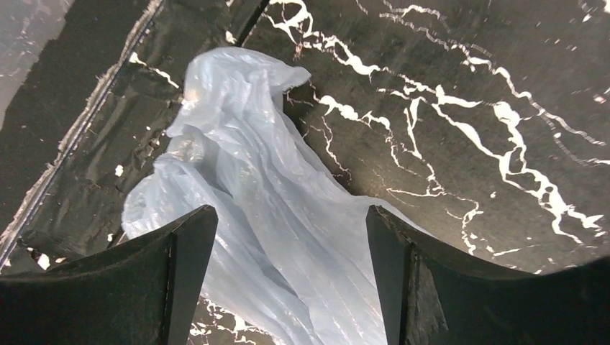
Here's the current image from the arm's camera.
<question>Does the trash bag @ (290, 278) lie closer than 3 centimeters to the tips of the claw? (Y/N)</question>
<answer>N</answer>
